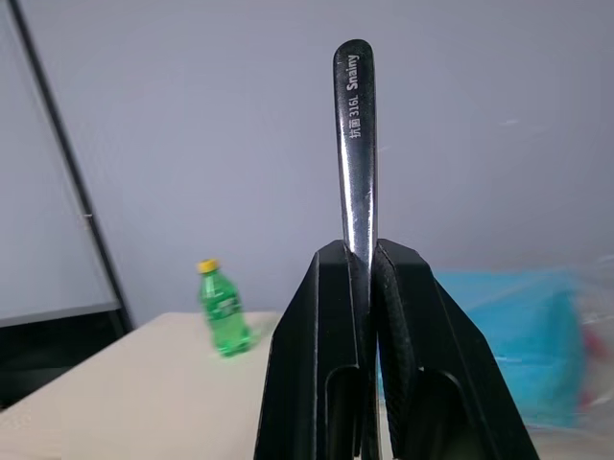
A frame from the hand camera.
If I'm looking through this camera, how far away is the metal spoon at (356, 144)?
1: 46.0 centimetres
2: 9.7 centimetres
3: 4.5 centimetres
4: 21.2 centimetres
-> 2
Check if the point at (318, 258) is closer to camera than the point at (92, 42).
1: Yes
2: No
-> 1
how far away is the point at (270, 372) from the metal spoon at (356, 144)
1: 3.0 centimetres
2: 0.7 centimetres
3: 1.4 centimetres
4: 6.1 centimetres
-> 4
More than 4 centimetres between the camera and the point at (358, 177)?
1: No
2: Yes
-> 2
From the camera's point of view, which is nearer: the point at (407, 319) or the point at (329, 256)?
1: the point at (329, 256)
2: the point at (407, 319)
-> 2
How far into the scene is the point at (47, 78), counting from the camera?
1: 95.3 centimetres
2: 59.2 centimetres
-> 1
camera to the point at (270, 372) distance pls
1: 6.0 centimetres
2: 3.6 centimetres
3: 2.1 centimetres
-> 1
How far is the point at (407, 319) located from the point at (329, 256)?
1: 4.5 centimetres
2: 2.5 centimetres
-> 2
